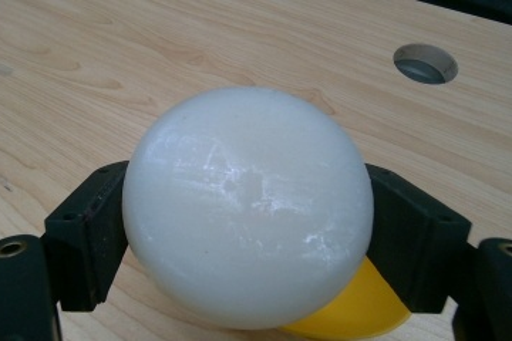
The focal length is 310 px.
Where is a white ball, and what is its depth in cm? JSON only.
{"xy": [249, 203], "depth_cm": 7.1}
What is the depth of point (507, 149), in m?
0.213
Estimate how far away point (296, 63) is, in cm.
26.6
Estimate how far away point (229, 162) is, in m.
0.074
